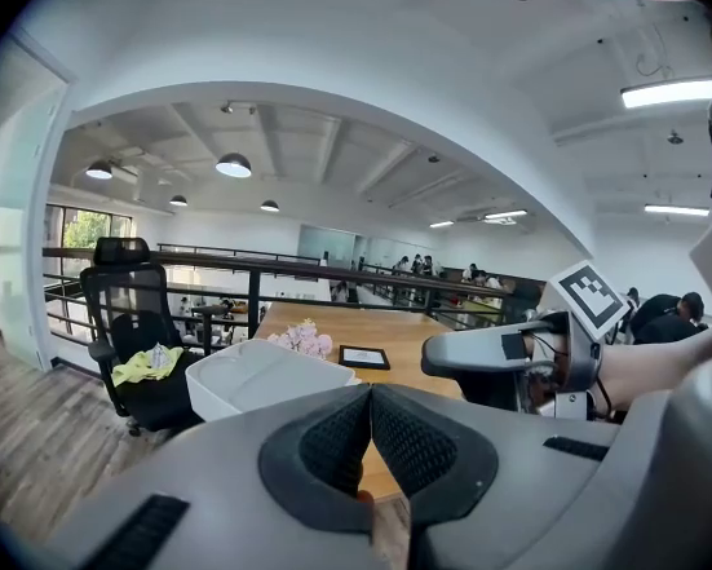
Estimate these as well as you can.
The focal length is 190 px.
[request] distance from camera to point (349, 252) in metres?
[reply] Approx. 6.69 metres
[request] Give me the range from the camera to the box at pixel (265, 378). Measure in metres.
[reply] Approx. 0.31 metres
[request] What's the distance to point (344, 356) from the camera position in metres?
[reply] Approx. 0.57 metres
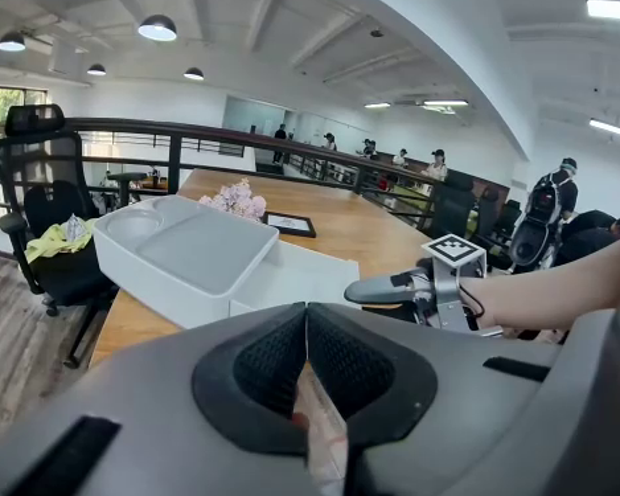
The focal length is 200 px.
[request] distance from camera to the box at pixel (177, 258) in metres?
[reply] Approx. 0.23 metres
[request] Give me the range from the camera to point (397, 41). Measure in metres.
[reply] Approx. 2.57 metres
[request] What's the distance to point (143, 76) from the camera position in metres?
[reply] Approx. 3.05 metres
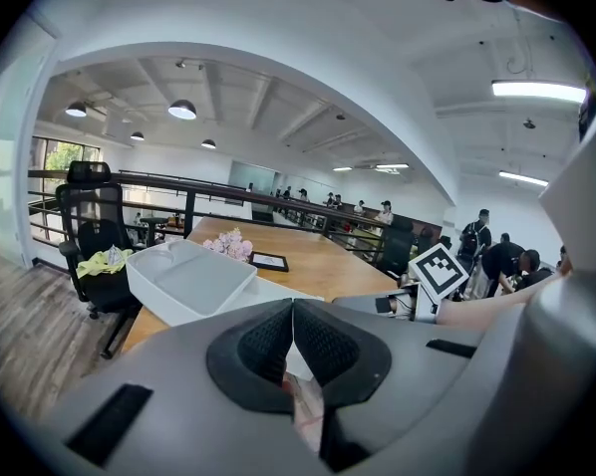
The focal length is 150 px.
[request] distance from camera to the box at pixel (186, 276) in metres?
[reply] Approx. 0.26 metres
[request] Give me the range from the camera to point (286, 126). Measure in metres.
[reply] Approx. 4.73 metres
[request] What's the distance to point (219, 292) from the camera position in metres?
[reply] Approx. 0.26 metres
